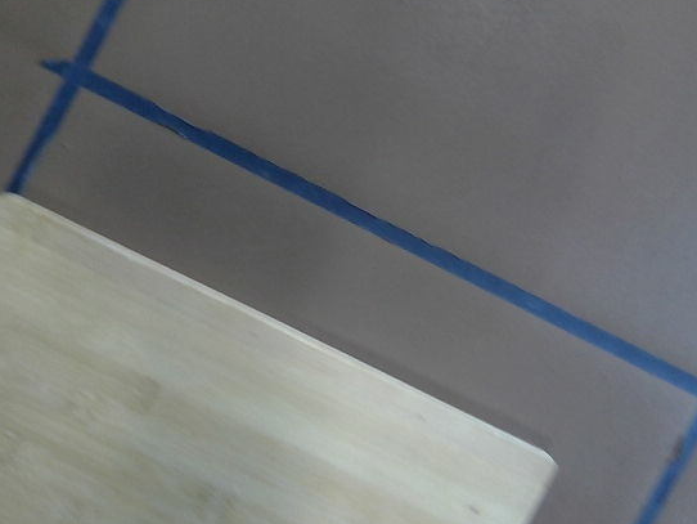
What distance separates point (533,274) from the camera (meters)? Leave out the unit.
0.335
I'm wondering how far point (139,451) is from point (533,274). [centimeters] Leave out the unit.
23.5
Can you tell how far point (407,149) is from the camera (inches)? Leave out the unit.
12.9
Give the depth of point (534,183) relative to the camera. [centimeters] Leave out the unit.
33.1
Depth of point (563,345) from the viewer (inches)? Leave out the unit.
13.3
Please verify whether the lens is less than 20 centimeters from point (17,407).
no
